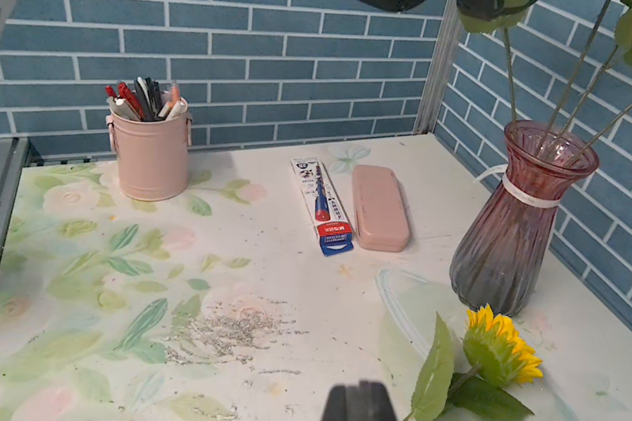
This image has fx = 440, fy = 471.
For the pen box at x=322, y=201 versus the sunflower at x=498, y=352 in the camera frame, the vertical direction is up.
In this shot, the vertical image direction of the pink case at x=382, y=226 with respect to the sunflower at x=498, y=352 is up.
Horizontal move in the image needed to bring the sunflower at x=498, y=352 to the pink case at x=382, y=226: left.
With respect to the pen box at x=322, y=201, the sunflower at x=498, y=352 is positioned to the right in the frame.
